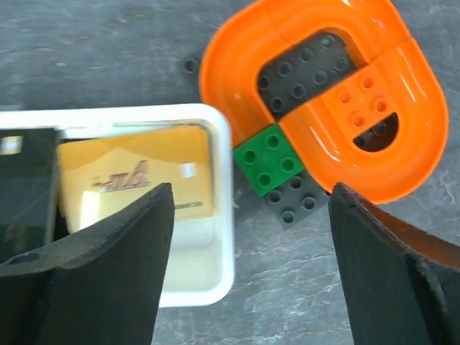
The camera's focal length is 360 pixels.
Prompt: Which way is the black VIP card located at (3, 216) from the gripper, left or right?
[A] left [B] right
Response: A

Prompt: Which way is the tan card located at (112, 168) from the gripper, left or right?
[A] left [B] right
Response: A

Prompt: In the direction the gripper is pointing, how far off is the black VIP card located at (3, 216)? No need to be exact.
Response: 18mm

